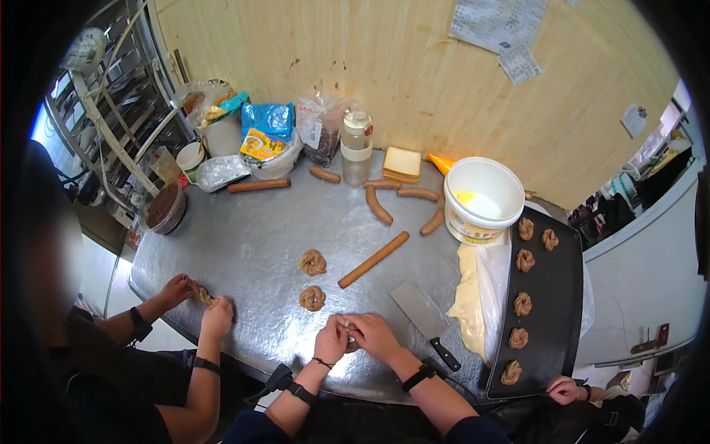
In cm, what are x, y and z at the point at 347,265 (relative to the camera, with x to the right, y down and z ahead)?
(-5.2, 11.3, 61.3)

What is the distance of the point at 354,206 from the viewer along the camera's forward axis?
696mm

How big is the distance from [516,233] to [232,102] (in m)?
1.013

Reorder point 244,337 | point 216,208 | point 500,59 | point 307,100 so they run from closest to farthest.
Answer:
point 500,59 → point 244,337 → point 307,100 → point 216,208

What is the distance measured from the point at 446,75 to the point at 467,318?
0.672m

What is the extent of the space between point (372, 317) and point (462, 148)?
626 mm

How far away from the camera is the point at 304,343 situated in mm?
516

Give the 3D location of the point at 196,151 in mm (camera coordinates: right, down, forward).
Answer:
(-642, -272, 645)

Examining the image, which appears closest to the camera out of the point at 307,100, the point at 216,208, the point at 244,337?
the point at 244,337

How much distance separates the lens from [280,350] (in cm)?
50.2

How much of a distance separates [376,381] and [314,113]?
31.01 inches

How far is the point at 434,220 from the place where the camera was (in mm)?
672

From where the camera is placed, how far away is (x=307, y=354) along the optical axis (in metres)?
0.506

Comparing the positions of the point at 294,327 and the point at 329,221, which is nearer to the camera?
the point at 294,327

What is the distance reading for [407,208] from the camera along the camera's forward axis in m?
0.708

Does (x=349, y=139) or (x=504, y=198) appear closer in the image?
(x=349, y=139)

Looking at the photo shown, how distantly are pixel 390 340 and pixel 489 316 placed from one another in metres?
0.288

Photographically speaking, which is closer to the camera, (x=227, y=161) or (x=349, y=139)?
(x=349, y=139)

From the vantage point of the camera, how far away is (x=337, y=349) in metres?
0.434

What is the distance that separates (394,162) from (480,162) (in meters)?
0.294

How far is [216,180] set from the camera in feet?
2.407

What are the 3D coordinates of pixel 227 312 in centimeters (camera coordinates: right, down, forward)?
(-36.8, 23.3, 48.6)

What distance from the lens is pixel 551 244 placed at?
0.594 meters
